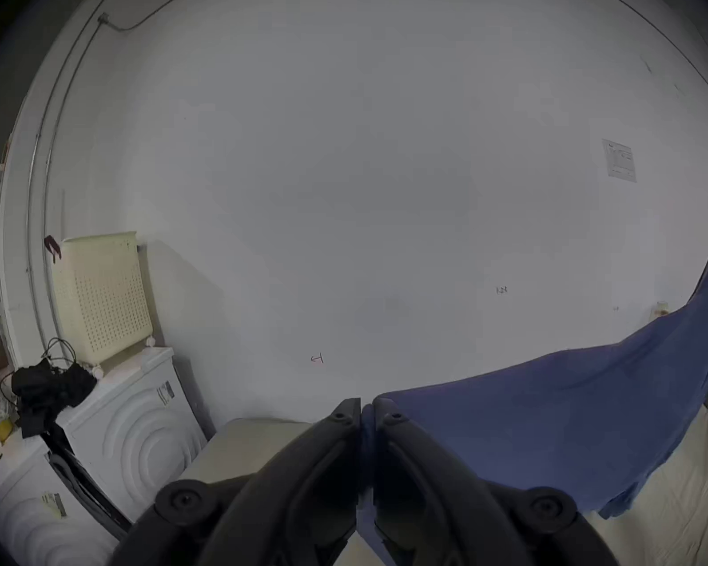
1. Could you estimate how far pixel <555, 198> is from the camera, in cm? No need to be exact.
Pixel <555, 198> sits about 65 centimetres away.
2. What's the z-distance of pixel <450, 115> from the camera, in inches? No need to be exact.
It's 26 inches away.
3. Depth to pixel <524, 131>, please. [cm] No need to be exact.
About 62 centimetres.
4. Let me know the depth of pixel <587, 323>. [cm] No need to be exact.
It's roughly 70 centimetres from the lens.
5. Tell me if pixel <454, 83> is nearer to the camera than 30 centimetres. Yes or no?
no
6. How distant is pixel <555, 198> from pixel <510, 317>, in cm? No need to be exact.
Around 45 centimetres.
